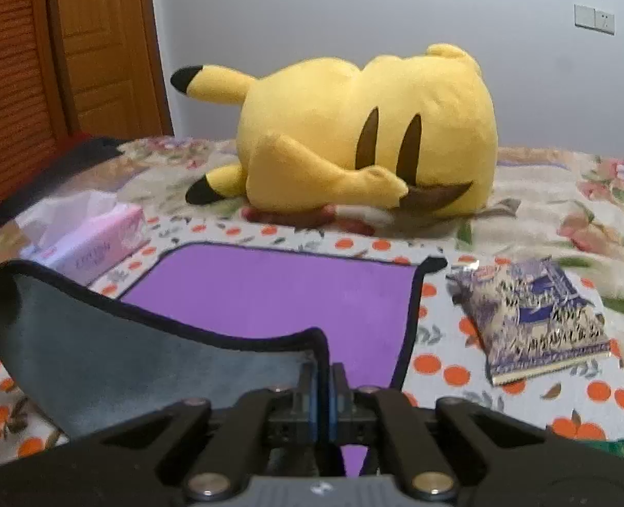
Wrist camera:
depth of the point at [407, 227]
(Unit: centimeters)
roughly 50.2 cm
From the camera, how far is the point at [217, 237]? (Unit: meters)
roughly 0.481 m
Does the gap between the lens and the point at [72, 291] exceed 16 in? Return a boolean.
false
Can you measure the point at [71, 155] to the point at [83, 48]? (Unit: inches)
roughly 36.2 in
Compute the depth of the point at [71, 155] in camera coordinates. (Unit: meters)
roughly 0.807 m
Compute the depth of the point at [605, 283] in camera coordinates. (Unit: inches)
roughly 13.4 in
